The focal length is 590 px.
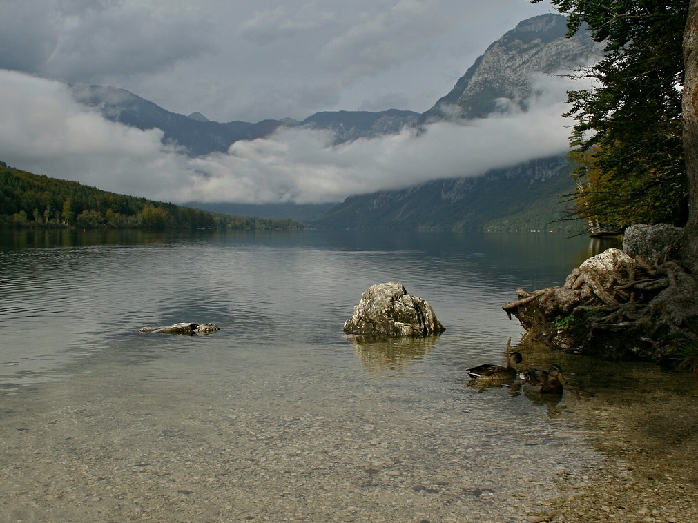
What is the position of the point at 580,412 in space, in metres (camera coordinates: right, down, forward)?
(4.70, 3.08, 12.26)

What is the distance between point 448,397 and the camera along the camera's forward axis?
13749 mm

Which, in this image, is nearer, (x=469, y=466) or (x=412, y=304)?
(x=469, y=466)

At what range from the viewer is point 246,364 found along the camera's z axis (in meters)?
18.3

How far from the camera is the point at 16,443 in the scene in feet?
33.4

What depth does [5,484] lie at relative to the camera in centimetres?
832

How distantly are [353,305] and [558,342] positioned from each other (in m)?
17.0

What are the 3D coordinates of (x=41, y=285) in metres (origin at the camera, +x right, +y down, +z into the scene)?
(-22.81, 1.82, 42.38)

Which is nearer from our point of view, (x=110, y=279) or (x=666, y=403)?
(x=666, y=403)

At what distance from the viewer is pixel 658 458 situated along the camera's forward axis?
951 centimetres

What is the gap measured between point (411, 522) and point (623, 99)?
24.5 metres

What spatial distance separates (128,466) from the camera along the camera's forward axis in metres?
9.09

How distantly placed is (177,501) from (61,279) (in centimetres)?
4529

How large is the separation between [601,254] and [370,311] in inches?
361

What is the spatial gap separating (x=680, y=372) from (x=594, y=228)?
5637 cm

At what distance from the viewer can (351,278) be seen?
55126 millimetres

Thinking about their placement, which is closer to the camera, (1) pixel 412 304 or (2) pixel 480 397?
(2) pixel 480 397

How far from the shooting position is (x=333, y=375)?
54.0 ft

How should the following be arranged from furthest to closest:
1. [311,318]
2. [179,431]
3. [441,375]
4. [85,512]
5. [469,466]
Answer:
[311,318] → [441,375] → [179,431] → [469,466] → [85,512]

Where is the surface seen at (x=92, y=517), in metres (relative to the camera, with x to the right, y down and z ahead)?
(-3.27, 3.26, 7.39)

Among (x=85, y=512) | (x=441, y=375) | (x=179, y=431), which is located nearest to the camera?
(x=85, y=512)

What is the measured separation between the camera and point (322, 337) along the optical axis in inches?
958

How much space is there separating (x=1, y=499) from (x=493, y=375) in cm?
1114
